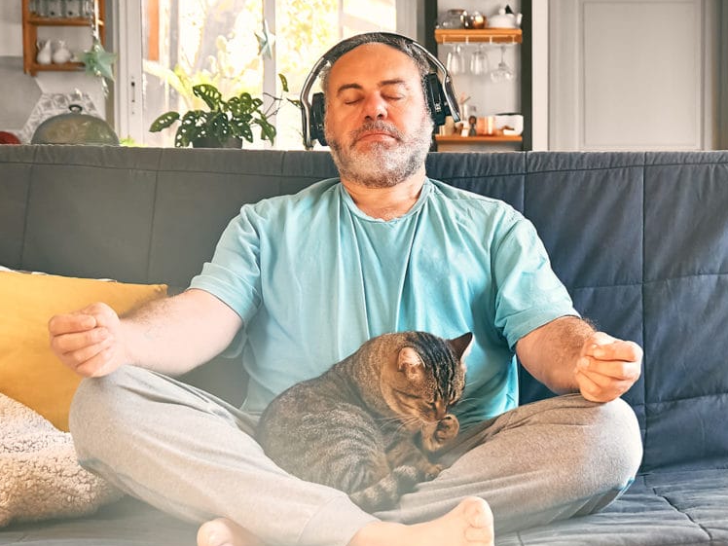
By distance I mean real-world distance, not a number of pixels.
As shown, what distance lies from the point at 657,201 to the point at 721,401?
1.18 feet

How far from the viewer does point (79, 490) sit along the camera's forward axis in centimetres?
120

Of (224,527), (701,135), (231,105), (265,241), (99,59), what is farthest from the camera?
(701,135)

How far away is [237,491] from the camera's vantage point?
40.8 inches

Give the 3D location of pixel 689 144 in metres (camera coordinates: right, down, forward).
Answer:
(2.10, -0.83, 5.82)

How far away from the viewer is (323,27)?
5.90m

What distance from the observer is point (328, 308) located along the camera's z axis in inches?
52.8

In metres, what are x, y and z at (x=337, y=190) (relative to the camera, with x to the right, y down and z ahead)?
(-0.04, -0.14, 1.52)

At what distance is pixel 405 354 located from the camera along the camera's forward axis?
119 cm

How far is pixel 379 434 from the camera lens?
1.20 meters

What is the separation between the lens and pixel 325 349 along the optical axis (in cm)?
131

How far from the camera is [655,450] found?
1520 mm

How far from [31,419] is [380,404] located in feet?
1.88

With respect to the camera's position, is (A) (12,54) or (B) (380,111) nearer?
(B) (380,111)

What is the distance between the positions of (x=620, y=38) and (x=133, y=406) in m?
5.34

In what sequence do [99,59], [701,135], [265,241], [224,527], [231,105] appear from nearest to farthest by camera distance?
[224,527], [265,241], [231,105], [99,59], [701,135]

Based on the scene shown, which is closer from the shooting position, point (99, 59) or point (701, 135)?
point (99, 59)

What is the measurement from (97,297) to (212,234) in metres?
0.24

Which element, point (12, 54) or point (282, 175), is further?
point (12, 54)

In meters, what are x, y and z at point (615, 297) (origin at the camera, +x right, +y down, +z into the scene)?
(0.43, 0.04, 1.56)

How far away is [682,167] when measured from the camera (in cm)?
160

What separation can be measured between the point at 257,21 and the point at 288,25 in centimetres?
21

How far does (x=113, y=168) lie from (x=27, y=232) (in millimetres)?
200
